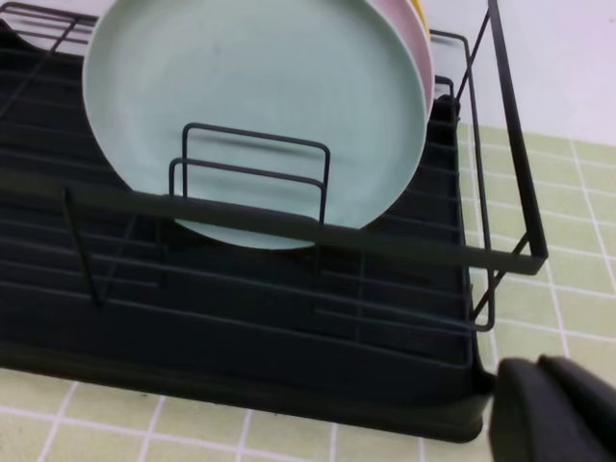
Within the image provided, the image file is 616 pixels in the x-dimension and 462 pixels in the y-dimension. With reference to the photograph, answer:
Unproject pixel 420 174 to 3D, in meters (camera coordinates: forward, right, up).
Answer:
(0.444, 0.093, 0.056)

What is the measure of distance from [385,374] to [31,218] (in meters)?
0.24

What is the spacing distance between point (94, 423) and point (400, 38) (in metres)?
0.25

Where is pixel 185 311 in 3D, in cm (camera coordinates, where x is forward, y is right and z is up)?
(34.4, -6.6, -3.7)

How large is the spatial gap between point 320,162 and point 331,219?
0.04 meters

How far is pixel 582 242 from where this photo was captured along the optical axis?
17.70 inches

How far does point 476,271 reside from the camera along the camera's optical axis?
40.8 cm

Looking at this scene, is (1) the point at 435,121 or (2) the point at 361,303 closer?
(2) the point at 361,303

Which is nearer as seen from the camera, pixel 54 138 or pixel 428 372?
pixel 428 372

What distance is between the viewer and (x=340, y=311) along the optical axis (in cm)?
35.7

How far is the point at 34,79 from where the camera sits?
1.519ft

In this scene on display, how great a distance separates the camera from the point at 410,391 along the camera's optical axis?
1.073 feet

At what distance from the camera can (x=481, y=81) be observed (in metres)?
0.51

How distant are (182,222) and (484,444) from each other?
8.58 inches

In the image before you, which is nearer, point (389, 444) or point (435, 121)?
point (389, 444)

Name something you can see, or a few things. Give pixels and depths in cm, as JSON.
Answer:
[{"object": "smooth mint-green plate", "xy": [261, 107], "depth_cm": 31.4}]

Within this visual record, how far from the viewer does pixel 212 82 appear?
0.31 m

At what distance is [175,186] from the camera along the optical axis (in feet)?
1.17
